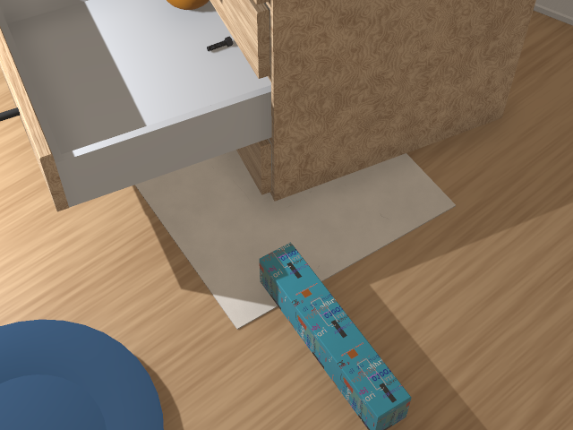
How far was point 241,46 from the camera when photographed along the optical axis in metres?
0.875

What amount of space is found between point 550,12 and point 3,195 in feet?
2.364

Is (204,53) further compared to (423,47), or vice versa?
(204,53)

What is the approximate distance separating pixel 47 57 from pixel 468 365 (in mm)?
554

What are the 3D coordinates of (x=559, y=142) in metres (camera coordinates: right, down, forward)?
(0.318, -0.084, 1.063)

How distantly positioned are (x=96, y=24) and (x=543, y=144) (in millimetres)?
532

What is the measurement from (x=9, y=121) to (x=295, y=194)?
355 millimetres

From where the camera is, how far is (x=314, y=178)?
3.310 ft

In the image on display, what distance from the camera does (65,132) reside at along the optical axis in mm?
936

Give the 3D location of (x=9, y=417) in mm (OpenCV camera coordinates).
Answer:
(-260, 189, 855)

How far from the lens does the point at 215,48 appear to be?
1.004 meters

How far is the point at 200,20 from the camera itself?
3.402 feet

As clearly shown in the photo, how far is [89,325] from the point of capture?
3.009ft

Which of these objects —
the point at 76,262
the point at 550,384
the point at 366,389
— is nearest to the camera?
the point at 366,389

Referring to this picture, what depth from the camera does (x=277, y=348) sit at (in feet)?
2.962

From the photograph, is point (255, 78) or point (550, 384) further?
point (255, 78)

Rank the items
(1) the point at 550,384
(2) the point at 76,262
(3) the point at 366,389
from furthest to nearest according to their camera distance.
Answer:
(2) the point at 76,262 > (1) the point at 550,384 > (3) the point at 366,389

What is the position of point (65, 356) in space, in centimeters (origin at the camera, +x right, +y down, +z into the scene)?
(-21.4, 13.8, 88.5)

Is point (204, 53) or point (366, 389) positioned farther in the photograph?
point (204, 53)

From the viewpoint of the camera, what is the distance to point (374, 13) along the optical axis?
2.781 feet

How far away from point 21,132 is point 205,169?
22.7cm

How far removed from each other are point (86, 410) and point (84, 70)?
0.366 metres

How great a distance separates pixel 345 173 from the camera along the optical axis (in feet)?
3.369
